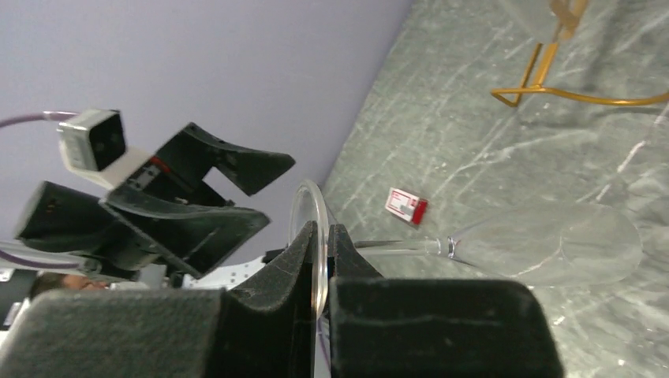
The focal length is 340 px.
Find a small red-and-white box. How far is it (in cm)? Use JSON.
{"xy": [405, 204], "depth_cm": 49.0}
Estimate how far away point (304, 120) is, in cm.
72.1
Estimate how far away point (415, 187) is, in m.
0.51
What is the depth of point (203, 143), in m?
0.35
